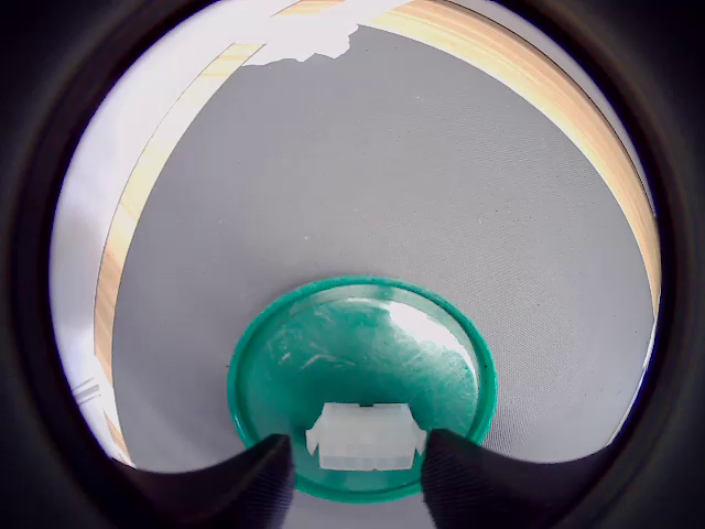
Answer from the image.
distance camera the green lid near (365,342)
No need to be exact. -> Approximately 8 cm.
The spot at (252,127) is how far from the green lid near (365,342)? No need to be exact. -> Approximately 8 cm.
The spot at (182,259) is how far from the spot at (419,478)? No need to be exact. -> Approximately 12 cm.
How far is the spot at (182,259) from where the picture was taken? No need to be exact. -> Approximately 9 cm.
